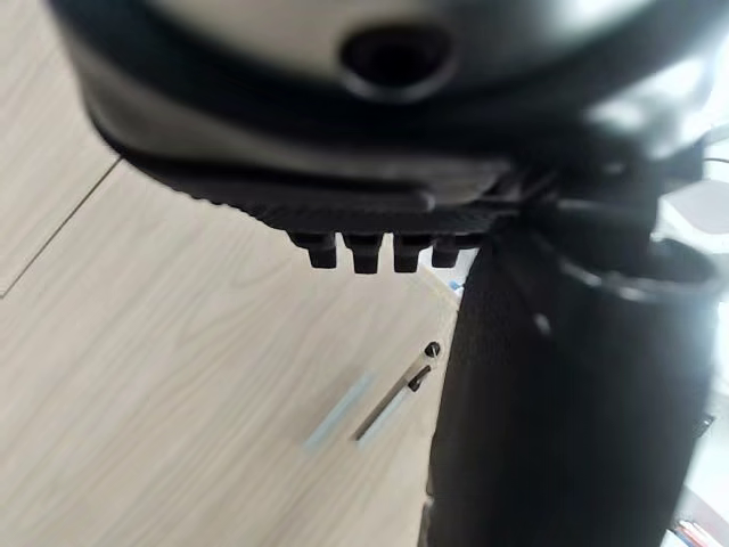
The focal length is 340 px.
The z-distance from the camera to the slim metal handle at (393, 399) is 45.4 cm.
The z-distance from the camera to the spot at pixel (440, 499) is 6.4 cm.
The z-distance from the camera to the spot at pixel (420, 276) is 44.6 cm.
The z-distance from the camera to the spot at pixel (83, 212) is 39.6 cm.
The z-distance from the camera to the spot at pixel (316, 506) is 46.2 cm.
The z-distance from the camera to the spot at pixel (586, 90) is 4.1 cm.
